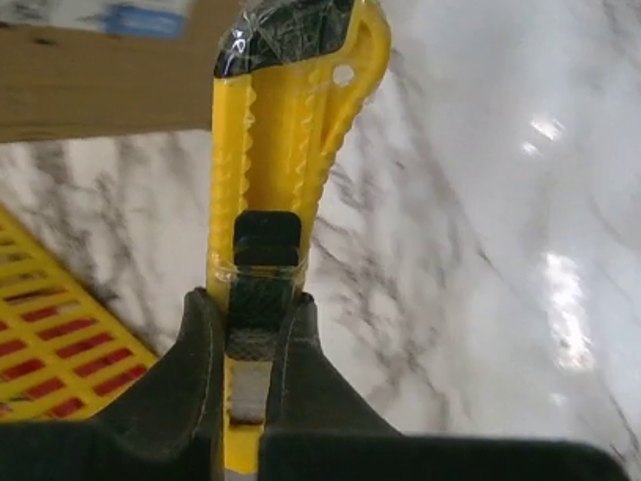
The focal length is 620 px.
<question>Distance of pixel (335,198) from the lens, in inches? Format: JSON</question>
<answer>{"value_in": 11.1}</answer>
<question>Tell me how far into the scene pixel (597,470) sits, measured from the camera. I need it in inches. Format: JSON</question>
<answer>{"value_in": 1.3}</answer>
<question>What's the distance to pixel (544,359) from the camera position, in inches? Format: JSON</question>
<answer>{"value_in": 10.0}</answer>
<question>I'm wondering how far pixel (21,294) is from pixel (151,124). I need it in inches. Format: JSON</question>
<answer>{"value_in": 5.6}</answer>
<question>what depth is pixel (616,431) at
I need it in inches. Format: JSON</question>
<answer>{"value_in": 9.7}</answer>
